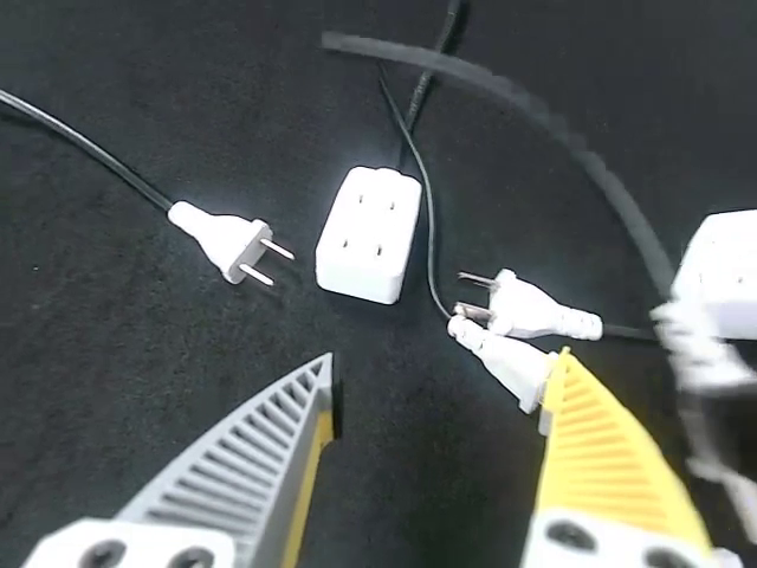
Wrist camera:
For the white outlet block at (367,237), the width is 3 cm.
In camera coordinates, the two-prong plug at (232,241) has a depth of 19 cm.
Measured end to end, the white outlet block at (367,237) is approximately 5 cm.
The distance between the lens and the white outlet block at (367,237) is 19 cm.
